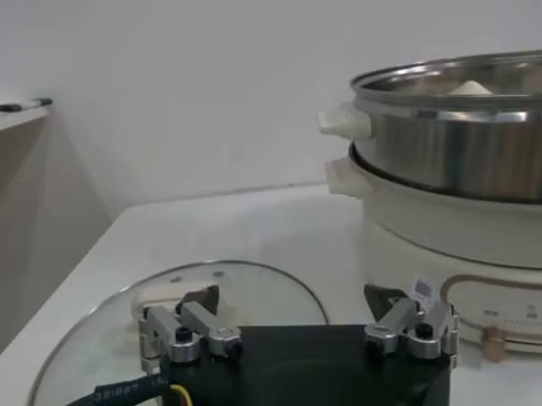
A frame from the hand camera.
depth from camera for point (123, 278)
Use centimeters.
approximately 49.4 centimeters

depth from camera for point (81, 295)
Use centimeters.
approximately 46.9 centimeters

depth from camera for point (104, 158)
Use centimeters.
approximately 69.2 centimeters

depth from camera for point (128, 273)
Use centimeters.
approximately 50.4 centimeters

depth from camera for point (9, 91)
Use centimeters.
approximately 64.3 centimeters

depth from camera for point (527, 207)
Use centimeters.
approximately 24.4 centimeters

